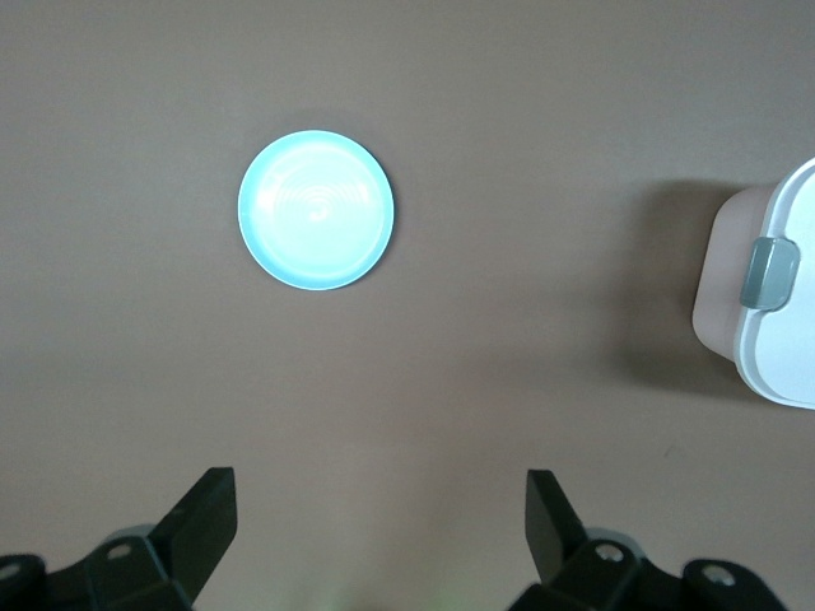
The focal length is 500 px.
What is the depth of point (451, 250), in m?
0.60
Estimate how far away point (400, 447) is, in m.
0.64
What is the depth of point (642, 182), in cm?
57.8
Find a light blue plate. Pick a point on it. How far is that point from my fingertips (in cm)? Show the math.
Where the fingertips would meet: at (380, 497), depth ≈ 16.4 cm
Light blue plate: at (315, 197), depth ≈ 58.8 cm
Forward = object depth − fingertip depth = 58.8 − 16.4 = 42.4 cm
Right of the fingertips ≈ -10.4 cm
Down from the fingertips ≈ -19.7 cm
Distance = √(forward² + right² + down²) = √(42.4² + (-10.4)² + (-19.7)²) = 47.9 cm
